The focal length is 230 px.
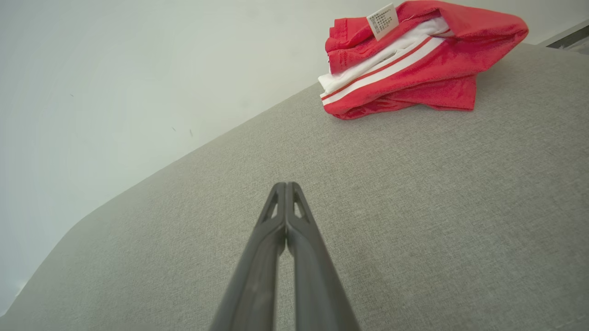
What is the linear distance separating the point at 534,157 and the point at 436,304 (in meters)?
0.127

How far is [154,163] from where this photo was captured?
672mm

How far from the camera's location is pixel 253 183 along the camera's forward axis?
296 mm

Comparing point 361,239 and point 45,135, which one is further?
point 45,135

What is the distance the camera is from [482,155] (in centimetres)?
17.5

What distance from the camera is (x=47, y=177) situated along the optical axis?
657 millimetres

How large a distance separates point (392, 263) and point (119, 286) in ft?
1.127

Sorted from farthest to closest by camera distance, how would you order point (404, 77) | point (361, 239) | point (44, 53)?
point (44, 53) → point (404, 77) → point (361, 239)

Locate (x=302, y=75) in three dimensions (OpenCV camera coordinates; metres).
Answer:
(0.018, -0.279, 0.583)

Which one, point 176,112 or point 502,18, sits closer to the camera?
point 502,18

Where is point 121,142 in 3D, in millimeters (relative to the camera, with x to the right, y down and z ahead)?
(-487, -115, 627)

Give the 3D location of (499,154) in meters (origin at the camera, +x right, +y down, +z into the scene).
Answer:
(0.157, -0.023, 0.170)

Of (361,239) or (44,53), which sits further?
(44,53)

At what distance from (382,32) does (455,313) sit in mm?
250

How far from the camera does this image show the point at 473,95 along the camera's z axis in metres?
0.205

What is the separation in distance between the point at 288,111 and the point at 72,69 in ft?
1.782

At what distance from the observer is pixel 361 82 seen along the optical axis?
0.813 ft

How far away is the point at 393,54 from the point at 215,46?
45.7cm

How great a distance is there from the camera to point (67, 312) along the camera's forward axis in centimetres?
32.3

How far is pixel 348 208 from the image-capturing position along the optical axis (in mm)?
204

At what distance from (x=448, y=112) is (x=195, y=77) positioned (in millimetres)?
559

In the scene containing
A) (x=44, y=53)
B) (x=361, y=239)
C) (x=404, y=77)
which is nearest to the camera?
(x=361, y=239)

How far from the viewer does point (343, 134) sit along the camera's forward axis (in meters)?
0.275
